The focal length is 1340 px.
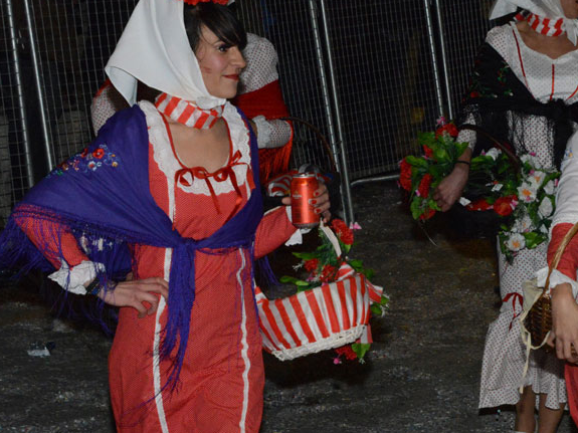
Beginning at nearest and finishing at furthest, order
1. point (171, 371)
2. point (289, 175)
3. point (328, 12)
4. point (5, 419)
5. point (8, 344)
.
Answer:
1. point (171, 371)
2. point (289, 175)
3. point (5, 419)
4. point (8, 344)
5. point (328, 12)

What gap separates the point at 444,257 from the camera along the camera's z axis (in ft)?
31.5

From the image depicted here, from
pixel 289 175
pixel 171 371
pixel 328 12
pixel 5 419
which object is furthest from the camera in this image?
pixel 328 12

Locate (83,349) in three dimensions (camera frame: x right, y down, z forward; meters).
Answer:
(-1.22, 0.79, 8.05)

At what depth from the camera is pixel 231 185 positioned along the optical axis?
13.8ft

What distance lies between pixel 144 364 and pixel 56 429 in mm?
2830

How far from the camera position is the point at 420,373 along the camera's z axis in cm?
739

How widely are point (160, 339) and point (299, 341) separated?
0.47m

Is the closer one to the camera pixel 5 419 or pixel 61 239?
pixel 61 239

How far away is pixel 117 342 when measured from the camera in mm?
4248

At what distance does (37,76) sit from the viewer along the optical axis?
30.2ft

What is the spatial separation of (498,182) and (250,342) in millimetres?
1800

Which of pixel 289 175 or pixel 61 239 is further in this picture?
pixel 289 175

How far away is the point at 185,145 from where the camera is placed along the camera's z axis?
165 inches

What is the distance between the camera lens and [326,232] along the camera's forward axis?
4.45 metres

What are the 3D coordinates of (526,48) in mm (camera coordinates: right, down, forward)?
(1049, -743, 5922)

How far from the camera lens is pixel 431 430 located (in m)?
6.56

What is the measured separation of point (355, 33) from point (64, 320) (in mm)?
3722

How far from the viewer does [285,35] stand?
10388 mm

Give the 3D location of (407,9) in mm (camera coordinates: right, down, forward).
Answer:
(985, -1714, 11174)

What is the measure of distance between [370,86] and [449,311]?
312 cm

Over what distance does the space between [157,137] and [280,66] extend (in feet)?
20.6
